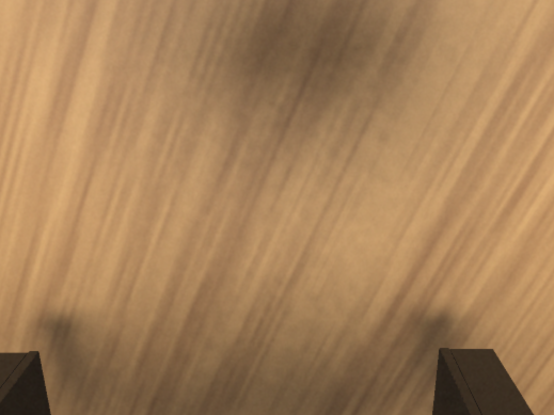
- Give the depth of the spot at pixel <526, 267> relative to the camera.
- ~12.0 centimeters
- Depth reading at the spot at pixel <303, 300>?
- ~12.5 centimeters
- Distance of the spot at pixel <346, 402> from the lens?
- ~13.5 centimeters
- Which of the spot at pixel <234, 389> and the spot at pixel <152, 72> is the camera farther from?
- the spot at pixel <234, 389>
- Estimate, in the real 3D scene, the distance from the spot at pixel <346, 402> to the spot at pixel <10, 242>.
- ~9.0 centimeters
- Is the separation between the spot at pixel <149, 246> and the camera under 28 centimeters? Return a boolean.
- true
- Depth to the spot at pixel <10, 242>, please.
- ~12.1 centimeters
